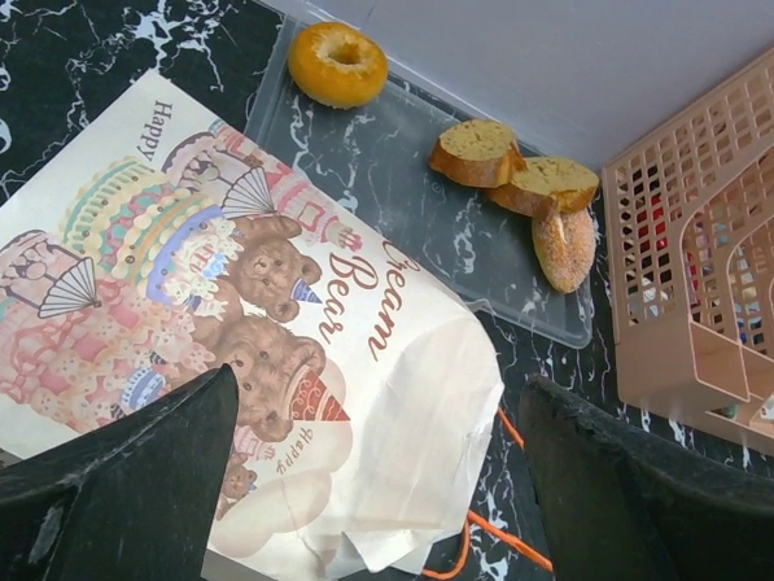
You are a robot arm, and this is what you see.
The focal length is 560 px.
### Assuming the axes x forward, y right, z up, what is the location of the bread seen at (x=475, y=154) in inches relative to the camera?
21.1, 3.5, 6.1

